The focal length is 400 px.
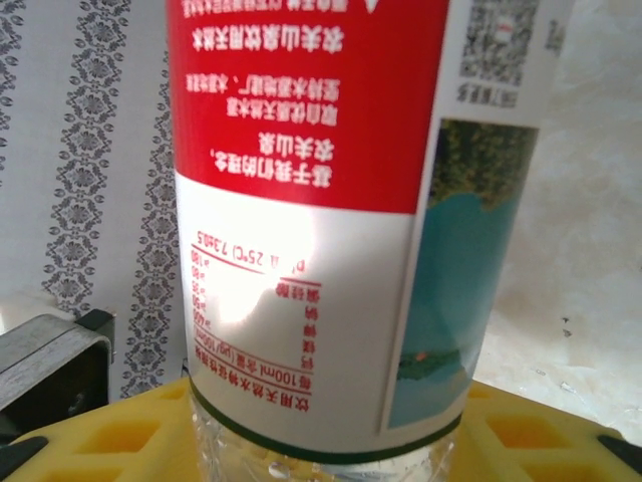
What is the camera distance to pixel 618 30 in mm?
232

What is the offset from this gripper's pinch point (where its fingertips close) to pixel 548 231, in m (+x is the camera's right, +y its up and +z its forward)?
(0.145, 0.044, 0.158)

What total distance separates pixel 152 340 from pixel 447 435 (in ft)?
2.40

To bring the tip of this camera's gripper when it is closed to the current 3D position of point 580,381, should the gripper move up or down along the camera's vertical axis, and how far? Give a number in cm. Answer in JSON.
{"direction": "down", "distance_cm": 4.4}

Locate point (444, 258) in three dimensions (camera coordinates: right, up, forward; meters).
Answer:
(0.017, -0.002, 0.055)

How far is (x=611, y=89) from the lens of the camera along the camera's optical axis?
9.09 inches

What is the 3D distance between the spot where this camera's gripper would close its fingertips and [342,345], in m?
0.04

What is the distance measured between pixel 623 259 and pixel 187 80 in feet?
0.82

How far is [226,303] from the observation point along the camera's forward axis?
0.198 ft

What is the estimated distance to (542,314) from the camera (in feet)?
0.82

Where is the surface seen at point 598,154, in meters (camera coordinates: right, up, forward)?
(0.166, 0.054, 0.233)

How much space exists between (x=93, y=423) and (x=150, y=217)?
68.6 cm

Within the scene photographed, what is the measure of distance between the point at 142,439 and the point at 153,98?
734 millimetres

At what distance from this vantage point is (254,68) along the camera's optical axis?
4.9cm

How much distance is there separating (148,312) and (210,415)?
2.305ft

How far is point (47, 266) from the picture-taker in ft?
2.00

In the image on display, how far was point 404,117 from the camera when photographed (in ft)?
0.16

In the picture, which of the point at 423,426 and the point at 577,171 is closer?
the point at 423,426

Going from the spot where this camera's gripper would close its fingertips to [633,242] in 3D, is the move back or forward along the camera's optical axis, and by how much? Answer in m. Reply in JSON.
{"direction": "forward", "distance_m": 0.122}

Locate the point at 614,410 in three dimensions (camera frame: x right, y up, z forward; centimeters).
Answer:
(16.1, -9.1, 21.5)

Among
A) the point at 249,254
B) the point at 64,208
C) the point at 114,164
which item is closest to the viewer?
the point at 249,254

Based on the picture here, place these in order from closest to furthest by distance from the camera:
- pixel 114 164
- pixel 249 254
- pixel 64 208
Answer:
pixel 249 254
pixel 64 208
pixel 114 164

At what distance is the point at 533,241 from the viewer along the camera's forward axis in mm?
258

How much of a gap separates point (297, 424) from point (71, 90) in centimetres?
73.1

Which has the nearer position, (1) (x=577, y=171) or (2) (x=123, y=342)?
(1) (x=577, y=171)

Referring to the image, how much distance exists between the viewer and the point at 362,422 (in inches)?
2.38

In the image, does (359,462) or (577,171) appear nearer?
(359,462)
